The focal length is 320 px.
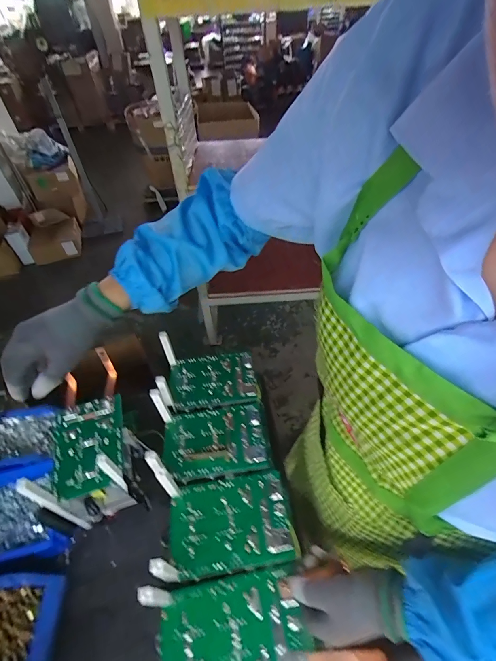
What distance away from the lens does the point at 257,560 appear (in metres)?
0.42

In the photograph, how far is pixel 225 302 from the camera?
1.44 m

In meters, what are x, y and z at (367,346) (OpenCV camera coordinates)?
(0.088, 0.012, 0.234)

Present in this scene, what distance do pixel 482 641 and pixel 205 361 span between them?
19.86 inches

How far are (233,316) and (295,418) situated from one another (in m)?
0.70

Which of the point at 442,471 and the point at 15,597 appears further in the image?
the point at 15,597

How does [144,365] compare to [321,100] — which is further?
[144,365]

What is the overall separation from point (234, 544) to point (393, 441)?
11.91 inches

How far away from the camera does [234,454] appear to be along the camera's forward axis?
1.650 feet

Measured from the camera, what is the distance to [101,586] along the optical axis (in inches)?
19.72

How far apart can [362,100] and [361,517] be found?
447 mm

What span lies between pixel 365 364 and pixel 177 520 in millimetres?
372

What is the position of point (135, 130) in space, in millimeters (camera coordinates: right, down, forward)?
(-786, -1395, 2214)

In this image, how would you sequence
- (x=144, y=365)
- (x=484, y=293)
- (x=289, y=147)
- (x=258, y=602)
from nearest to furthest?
1. (x=484, y=293)
2. (x=289, y=147)
3. (x=258, y=602)
4. (x=144, y=365)

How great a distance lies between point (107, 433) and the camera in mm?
543

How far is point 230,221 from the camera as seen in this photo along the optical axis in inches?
14.65

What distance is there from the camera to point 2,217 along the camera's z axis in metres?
2.28

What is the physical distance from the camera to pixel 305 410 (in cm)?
148.9

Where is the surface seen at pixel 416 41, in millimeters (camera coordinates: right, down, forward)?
(102, -175, 193)

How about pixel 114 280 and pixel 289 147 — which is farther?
pixel 114 280

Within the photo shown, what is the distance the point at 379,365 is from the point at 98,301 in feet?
1.08

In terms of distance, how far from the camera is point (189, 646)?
36.1 cm

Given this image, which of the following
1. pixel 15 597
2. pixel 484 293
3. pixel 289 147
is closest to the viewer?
pixel 484 293
